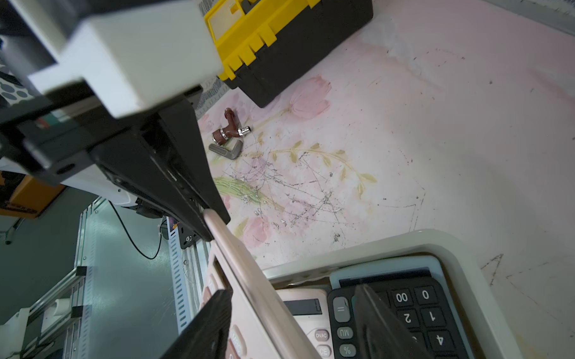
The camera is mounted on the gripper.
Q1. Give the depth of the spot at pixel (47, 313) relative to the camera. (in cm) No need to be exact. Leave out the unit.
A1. 72

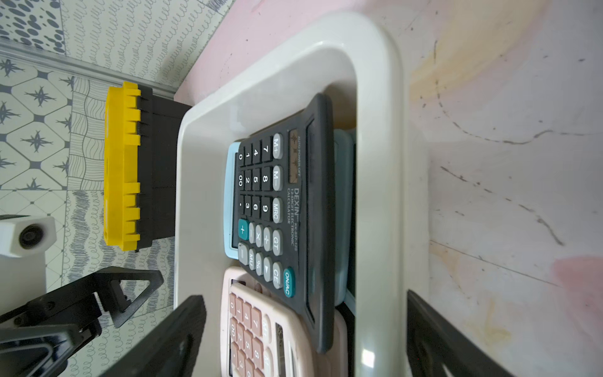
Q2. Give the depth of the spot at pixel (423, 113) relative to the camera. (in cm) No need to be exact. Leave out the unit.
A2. 19

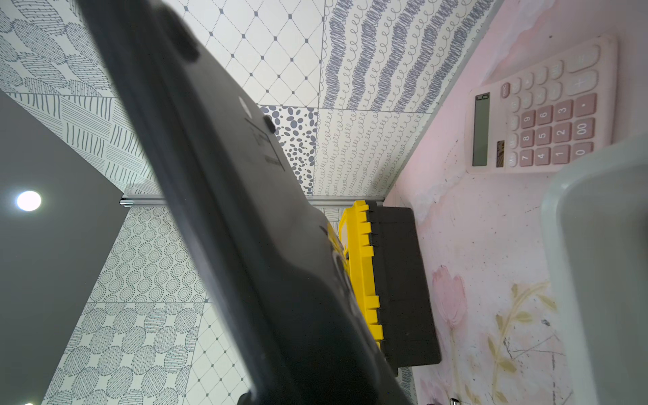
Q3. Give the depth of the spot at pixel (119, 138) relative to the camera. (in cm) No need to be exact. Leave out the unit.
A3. 60

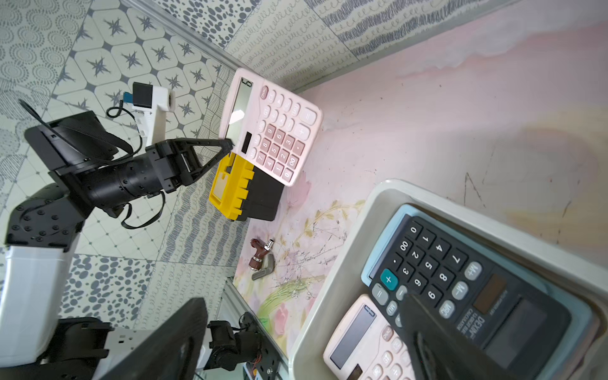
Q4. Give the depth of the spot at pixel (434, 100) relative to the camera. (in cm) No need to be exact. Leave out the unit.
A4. 39

